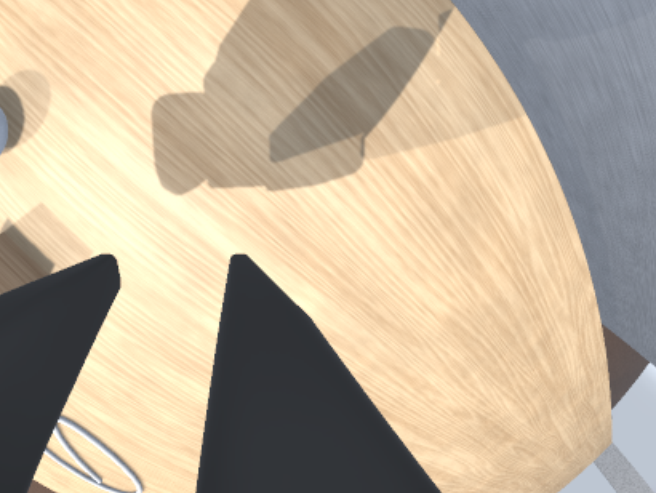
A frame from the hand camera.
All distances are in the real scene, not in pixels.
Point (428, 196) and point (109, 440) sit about 12.8 inches from each other.
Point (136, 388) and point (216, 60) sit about 9.0 inches from each other.
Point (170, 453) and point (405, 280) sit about 9.8 inches from each other.
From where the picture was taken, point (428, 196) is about 8.1 inches away.
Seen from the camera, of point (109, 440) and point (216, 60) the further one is point (109, 440).
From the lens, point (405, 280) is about 8.9 inches away.
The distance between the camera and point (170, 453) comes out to 10.0 inches.
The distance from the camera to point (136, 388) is 8.5 inches.
